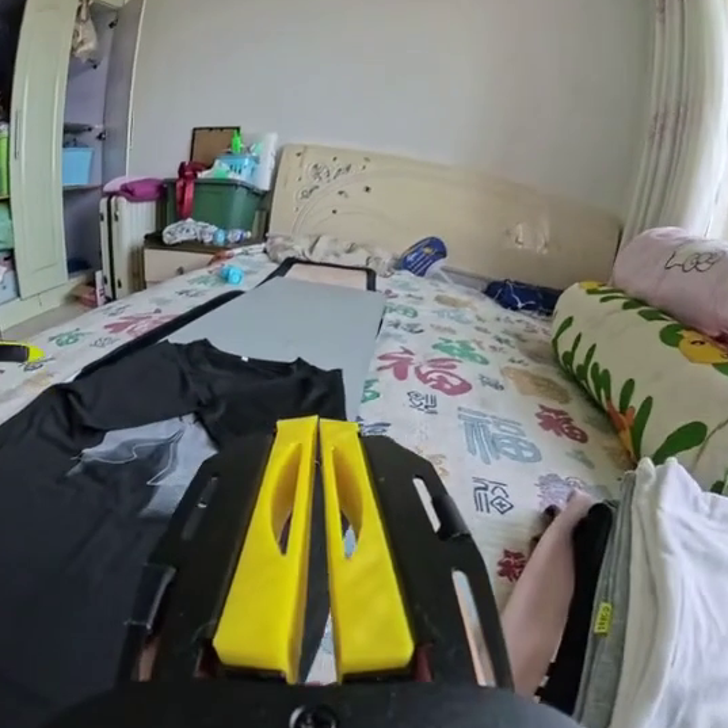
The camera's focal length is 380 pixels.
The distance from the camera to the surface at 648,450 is 56.5 cm.
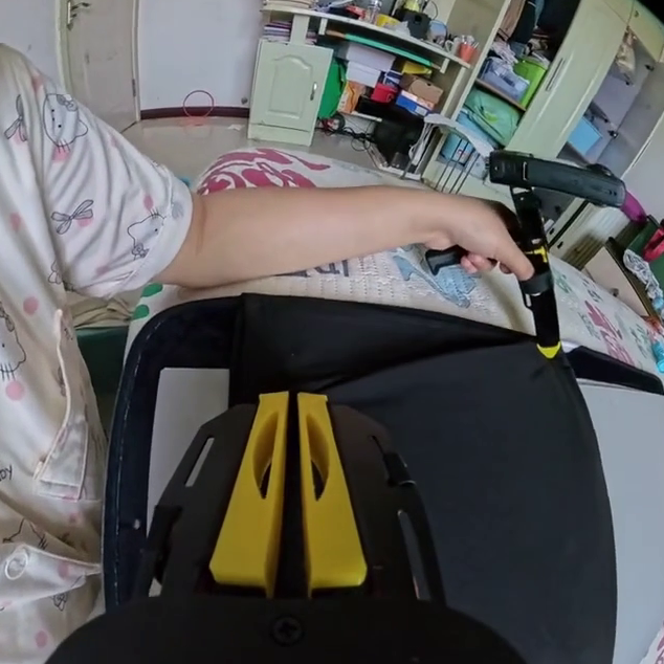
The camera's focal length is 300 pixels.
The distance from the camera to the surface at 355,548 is 5.5 cm.
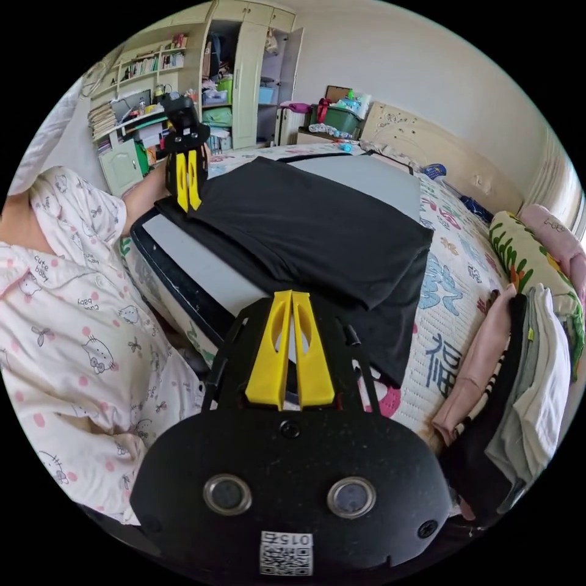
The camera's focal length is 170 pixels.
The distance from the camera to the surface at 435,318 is 22.3 cm.
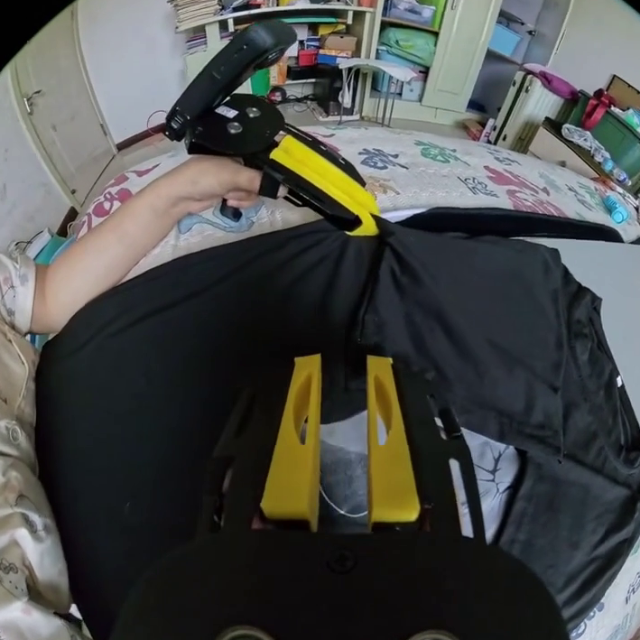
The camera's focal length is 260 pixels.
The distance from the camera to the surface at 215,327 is 20.5 cm.
